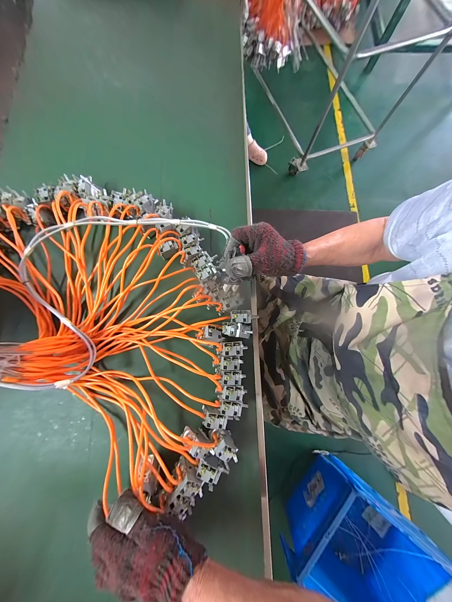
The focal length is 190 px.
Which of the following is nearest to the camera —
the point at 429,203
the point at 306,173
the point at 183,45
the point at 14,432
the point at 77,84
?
the point at 429,203

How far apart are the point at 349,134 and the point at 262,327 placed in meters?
1.62

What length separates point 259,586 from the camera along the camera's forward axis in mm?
231

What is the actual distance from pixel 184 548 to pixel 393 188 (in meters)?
1.99

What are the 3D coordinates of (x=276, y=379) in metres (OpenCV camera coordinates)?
(0.113, 0.177, 0.431)

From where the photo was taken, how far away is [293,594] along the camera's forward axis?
0.22 metres

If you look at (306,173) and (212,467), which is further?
(306,173)

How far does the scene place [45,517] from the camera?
1.208ft

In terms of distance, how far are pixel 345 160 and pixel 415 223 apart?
143.7 centimetres

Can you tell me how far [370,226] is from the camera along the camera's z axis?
1.141 ft

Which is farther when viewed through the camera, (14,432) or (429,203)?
(14,432)

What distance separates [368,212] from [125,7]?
5.137 feet

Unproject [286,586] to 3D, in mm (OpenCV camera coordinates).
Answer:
(73, 345, 230)

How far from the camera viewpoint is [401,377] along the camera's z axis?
0.19 metres

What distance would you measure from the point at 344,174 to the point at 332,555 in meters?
2.07

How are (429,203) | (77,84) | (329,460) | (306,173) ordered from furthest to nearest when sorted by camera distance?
(306,173)
(329,460)
(77,84)
(429,203)

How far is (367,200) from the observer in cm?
136.3

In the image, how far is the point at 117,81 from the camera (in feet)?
1.66

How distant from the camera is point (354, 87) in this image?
4.877ft

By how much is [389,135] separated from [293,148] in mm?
650

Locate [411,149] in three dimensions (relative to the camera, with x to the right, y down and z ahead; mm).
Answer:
(1313, -1076, 1350)

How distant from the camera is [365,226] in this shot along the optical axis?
0.35 m

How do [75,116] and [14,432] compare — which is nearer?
[14,432]
